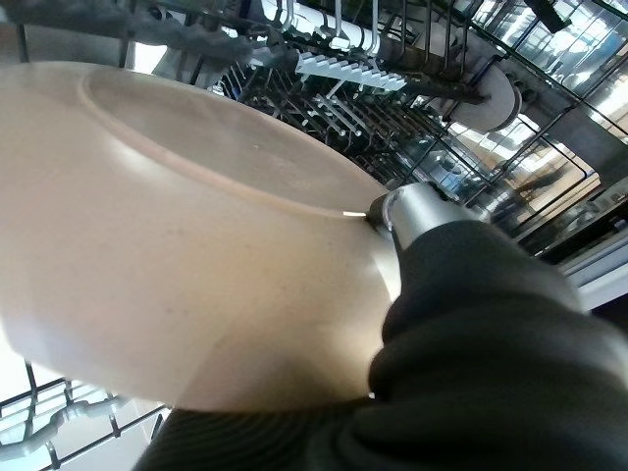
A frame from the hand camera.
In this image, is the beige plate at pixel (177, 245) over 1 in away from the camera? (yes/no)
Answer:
yes
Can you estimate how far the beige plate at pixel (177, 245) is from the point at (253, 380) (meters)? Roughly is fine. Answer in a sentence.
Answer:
The straight-line distance between the point at (253, 380) and the beige plate at pixel (177, 245) is 0.04 m.
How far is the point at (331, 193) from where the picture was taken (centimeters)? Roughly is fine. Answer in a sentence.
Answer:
The camera sees the point at (331, 193) at a depth of 14 cm.
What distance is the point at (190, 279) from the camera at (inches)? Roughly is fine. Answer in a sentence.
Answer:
The range from the camera to the point at (190, 279) is 3 in.
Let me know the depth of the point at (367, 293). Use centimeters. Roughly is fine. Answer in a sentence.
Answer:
Seen from the camera, the point at (367, 293) lies at a depth of 10 cm.
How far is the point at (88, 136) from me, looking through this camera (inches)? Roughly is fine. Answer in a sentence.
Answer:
Measured from the camera, the point at (88, 136) is 3 in away.
